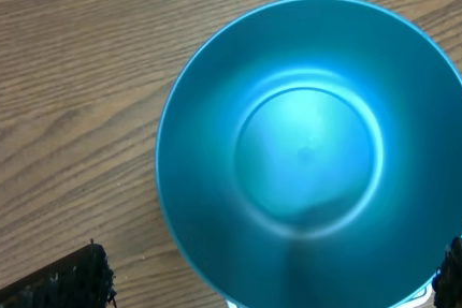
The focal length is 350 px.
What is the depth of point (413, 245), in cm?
20.1
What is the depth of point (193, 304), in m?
0.268
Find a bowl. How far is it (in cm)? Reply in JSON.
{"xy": [319, 163], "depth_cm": 24.1}
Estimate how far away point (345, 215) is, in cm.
23.9
